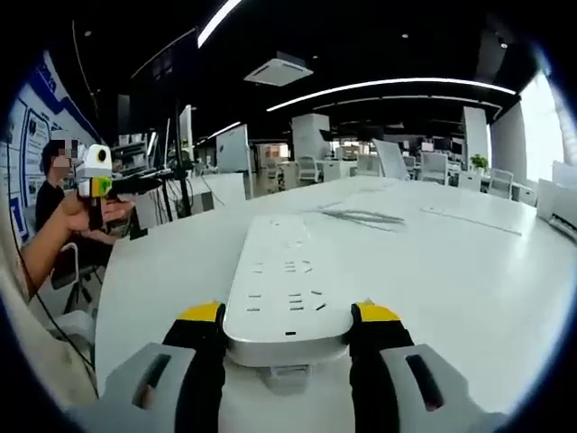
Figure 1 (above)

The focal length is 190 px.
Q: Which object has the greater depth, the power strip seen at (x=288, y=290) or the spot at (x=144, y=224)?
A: It would be the spot at (x=144, y=224).
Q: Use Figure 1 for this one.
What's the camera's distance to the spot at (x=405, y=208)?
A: Depth: 39.3 centimetres.
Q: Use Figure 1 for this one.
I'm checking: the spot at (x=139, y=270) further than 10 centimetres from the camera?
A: Yes.
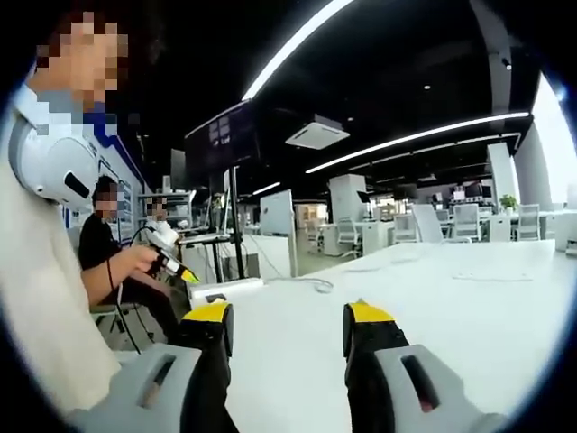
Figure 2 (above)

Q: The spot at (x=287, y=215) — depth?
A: The spot at (x=287, y=215) sits about 257.0 centimetres away.
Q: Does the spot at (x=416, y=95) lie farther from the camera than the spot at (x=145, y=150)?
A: No.
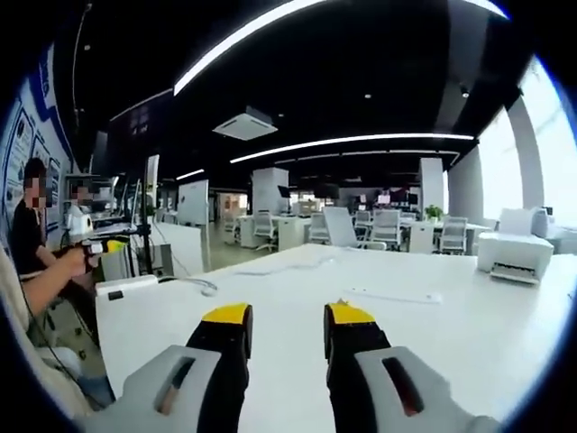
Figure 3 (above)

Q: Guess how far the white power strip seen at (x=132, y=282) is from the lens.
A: About 41.1 centimetres.
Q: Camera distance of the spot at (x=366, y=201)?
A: Depth: 510.3 centimetres.
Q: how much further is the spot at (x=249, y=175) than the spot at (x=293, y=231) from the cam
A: 135.9 centimetres farther.
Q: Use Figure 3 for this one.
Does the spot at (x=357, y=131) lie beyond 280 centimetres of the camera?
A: Yes.
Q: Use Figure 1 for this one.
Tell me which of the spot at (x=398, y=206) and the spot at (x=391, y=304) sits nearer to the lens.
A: I'd say the spot at (x=391, y=304).
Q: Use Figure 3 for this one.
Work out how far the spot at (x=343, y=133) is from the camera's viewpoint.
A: Around 406.1 centimetres.
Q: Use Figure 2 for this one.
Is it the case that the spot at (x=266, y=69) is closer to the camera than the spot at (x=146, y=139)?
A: Yes.
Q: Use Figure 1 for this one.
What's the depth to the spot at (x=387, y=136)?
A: It's roughly 530.2 centimetres from the lens.
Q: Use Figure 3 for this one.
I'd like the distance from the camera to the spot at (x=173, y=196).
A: 467.5 centimetres from the camera.
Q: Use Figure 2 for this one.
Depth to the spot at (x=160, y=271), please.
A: Maybe 43.8 centimetres.
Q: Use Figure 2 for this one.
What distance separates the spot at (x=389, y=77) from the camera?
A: Roughly 186.6 centimetres.
